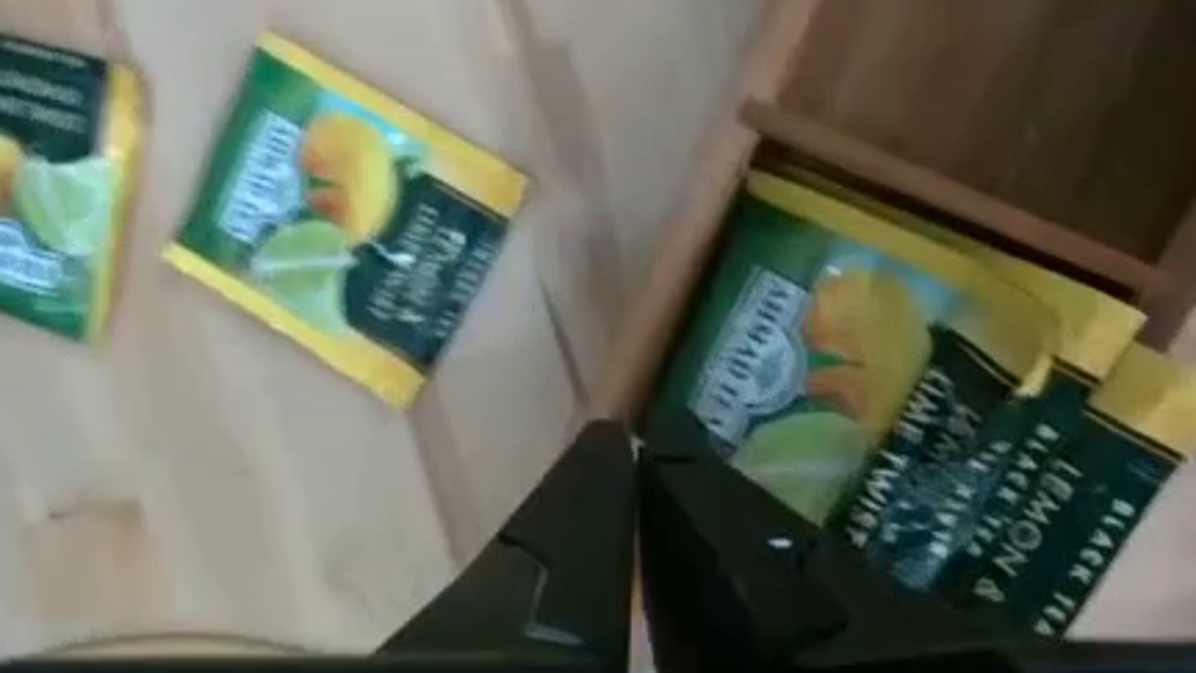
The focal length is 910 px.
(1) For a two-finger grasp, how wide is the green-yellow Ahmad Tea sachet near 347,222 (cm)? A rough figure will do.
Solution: 8
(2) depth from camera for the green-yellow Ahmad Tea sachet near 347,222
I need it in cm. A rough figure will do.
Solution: 22
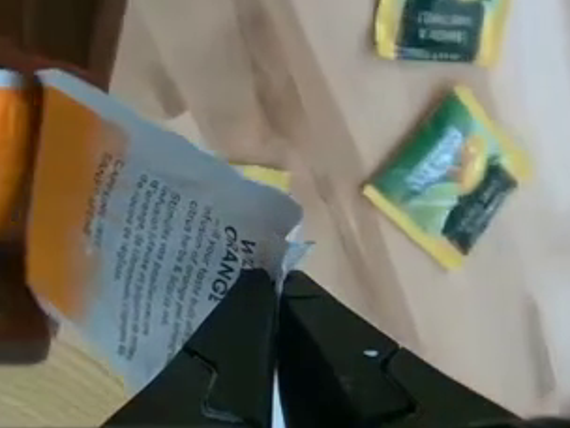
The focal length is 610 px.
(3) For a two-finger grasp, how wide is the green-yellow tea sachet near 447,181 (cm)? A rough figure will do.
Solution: 6
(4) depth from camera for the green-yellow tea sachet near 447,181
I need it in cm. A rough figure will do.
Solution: 29
